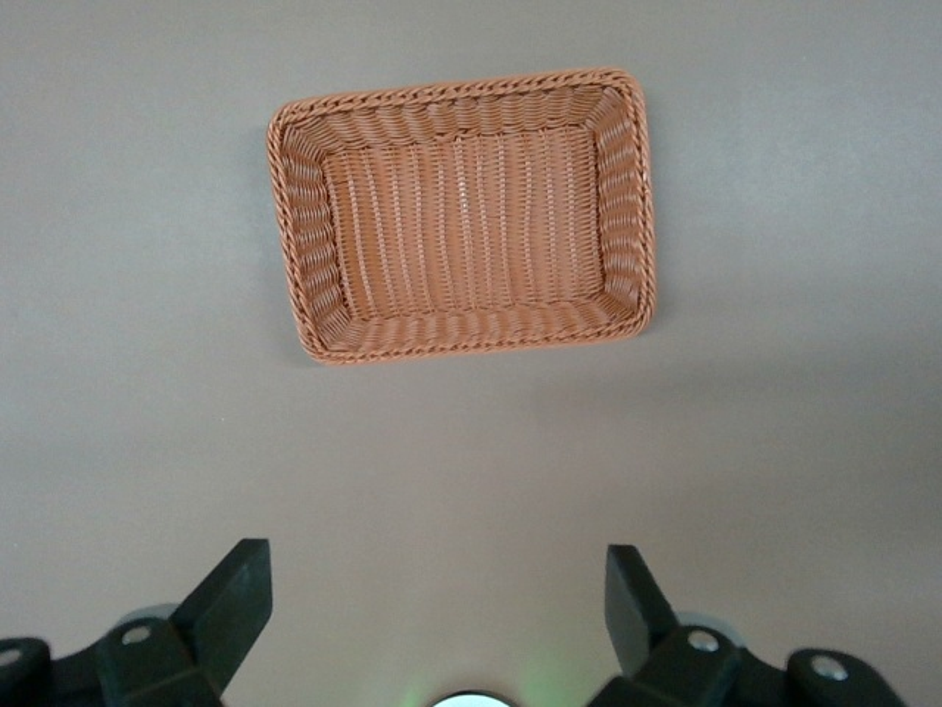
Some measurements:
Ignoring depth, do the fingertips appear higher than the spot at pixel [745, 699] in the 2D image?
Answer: Yes.
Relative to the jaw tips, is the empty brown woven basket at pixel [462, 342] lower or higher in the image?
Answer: The empty brown woven basket at pixel [462, 342] is higher in the image.
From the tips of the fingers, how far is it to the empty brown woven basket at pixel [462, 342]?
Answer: That's about 40.5 centimetres.
